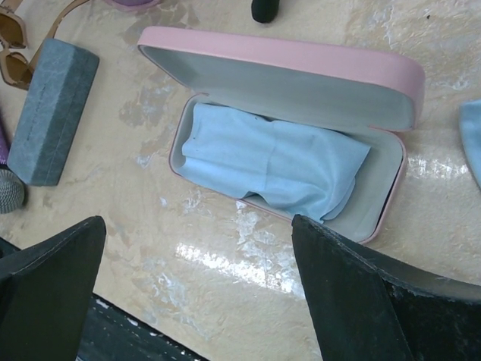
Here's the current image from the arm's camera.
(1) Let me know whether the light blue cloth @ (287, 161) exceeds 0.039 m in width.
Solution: Yes.
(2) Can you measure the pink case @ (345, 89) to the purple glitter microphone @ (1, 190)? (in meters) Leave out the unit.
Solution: 0.391
